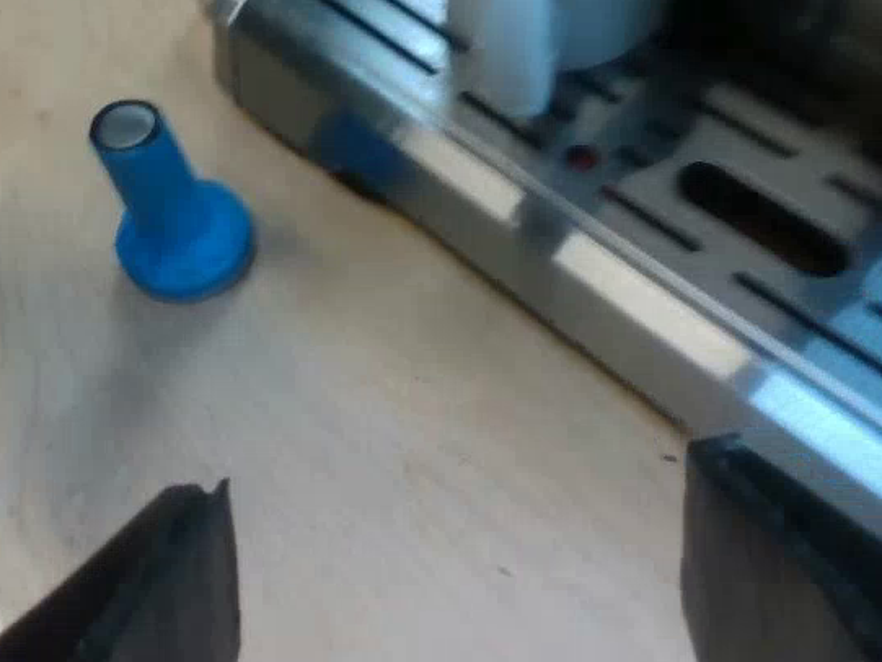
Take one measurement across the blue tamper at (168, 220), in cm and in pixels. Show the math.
Real span ≈ 7.3 cm
Edges: (90, 135), (229, 286)
Span in the image = √((229 - 90)² + (286 - 135)²) = 205 px
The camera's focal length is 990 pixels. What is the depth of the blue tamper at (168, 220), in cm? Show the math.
Distance = focal length × real span / span in the image = 990 × 7.3 / 205 = 35.3 cm
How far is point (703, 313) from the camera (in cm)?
28.3
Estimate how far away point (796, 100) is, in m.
0.322
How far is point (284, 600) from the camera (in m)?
0.306
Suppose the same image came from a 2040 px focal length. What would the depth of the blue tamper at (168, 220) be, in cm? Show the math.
Distance = focal length × real span / span in the image = 2040 × 7.3 / 205 = 72.6 cm
